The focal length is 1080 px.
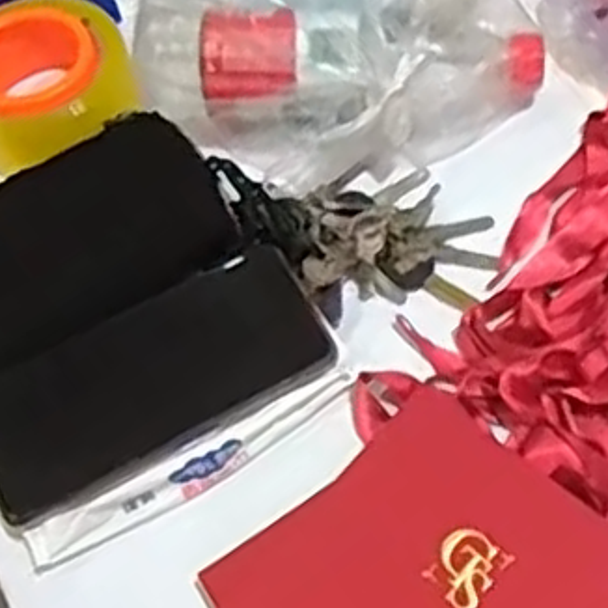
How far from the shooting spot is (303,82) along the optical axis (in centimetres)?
58.0

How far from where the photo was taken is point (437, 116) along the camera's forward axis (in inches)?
22.91

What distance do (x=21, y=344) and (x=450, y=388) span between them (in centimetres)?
21.4

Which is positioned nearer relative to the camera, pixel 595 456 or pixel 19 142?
pixel 595 456

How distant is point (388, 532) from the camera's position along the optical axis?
0.467 meters

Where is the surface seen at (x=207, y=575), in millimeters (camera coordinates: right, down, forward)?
(-41, 118, 487)

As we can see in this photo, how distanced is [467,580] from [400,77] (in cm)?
26.2

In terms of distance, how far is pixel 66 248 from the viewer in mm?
586

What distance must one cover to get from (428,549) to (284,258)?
0.172 meters

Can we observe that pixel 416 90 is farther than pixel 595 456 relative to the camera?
Yes

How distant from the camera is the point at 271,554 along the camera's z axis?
48.4 centimetres

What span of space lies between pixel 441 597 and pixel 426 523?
0.032 meters

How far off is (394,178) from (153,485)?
8.37 inches

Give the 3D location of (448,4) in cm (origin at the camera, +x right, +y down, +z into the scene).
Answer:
(8.0, -16.5, 58.3)

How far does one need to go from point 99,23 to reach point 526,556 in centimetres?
39.0

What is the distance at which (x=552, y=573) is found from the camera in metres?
0.443

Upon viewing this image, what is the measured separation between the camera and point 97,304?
55.6cm

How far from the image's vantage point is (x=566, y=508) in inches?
18.06

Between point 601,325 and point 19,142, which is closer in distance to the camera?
point 601,325

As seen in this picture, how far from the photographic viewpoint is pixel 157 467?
519 mm

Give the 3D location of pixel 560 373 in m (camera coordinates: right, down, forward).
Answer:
(0.124, 0.034, 0.512)
